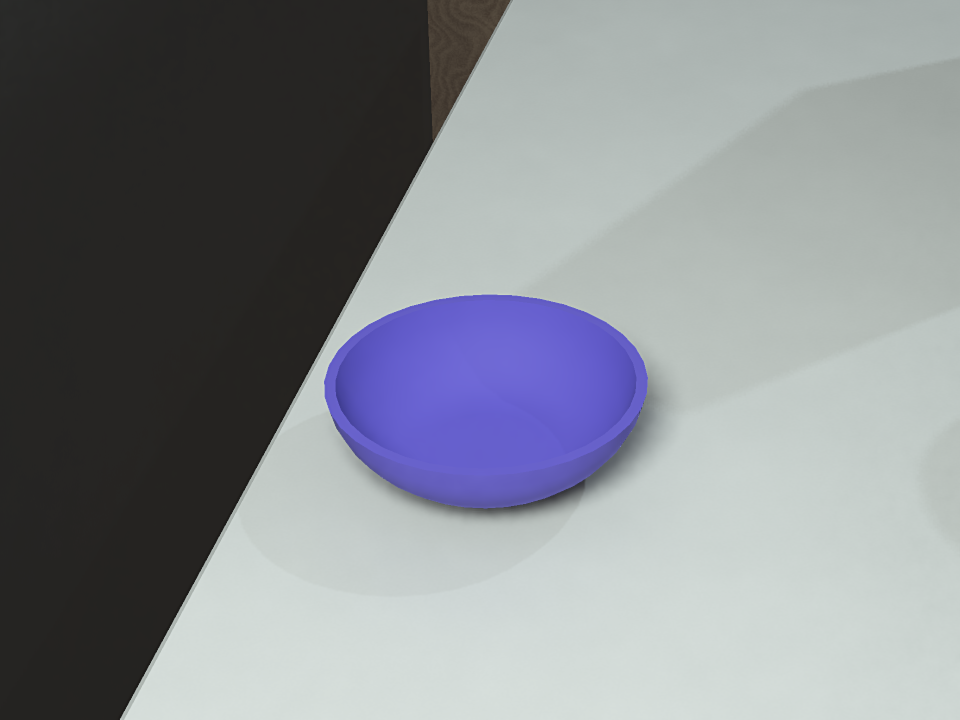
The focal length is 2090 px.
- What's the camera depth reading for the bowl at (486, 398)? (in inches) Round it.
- 23 inches
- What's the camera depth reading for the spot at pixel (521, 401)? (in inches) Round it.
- 23 inches
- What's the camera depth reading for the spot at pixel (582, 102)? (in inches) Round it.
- 29 inches
